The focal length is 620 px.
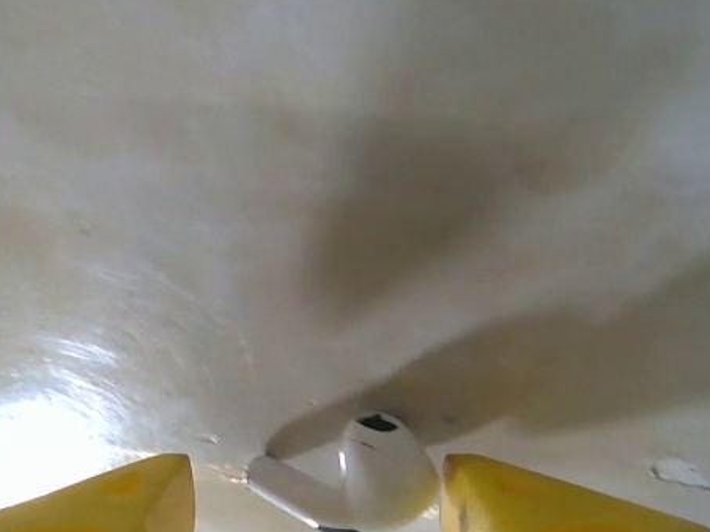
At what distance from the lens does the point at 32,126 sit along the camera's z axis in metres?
0.071

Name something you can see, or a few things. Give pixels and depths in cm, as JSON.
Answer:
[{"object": "loose earbud", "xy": [353, 477], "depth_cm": 9.2}]

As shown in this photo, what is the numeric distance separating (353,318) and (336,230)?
1.4 cm

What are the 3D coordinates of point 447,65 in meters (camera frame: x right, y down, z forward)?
(0.009, -0.020, 0.060)

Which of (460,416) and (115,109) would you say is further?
(460,416)

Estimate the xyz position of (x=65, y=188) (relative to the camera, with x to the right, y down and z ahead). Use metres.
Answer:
(-0.037, -0.010, 0.076)

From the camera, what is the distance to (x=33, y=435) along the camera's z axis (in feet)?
0.373

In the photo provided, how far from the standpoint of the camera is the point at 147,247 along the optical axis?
8.1 centimetres

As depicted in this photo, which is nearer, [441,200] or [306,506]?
[441,200]

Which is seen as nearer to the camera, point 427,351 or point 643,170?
point 643,170

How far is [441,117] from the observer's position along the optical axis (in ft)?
0.210

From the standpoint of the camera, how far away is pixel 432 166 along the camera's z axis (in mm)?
68

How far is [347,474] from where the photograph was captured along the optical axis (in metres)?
0.093

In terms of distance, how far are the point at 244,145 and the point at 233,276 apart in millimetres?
20

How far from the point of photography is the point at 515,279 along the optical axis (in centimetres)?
7.5

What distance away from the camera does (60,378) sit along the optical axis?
3.99 inches

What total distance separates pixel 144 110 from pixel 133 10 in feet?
0.037
